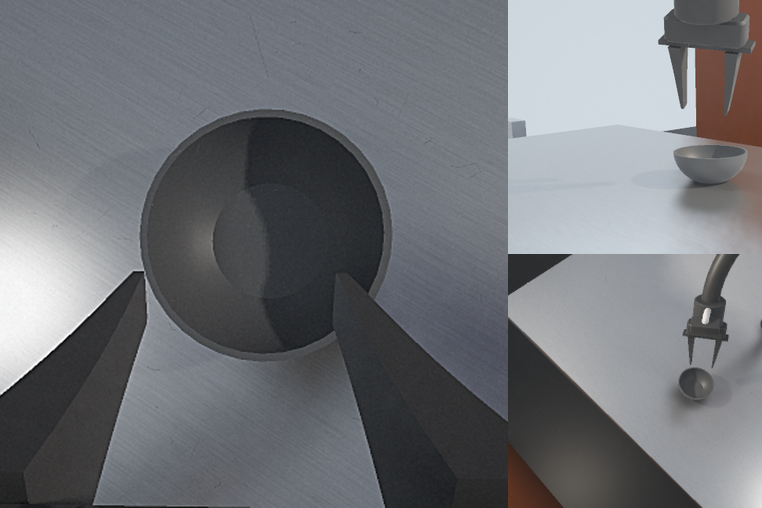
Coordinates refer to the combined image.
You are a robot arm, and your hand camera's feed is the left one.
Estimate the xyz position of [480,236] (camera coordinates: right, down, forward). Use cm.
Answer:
(9.6, -0.8, 23.9)

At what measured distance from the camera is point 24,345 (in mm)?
261

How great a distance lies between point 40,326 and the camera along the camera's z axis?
26.0 centimetres

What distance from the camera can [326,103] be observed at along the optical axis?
250mm

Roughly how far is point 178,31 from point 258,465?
0.665 feet

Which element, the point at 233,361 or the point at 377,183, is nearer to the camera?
the point at 377,183

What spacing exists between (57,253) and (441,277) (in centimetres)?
17.6

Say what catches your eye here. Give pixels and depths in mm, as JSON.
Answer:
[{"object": "bowl", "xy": [262, 233], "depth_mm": 246}]

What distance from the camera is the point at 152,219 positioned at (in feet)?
0.726

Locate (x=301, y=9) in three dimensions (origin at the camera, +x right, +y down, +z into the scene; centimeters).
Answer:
(2.1, -11.1, 25.3)

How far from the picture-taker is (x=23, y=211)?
0.264 meters

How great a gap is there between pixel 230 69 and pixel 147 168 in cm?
6.0

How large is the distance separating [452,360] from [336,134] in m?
0.108

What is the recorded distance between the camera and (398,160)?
24.5cm

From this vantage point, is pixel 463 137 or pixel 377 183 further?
pixel 463 137

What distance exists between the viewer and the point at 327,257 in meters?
0.242

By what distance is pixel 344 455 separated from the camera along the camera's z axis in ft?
0.791

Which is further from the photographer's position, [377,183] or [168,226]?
[168,226]
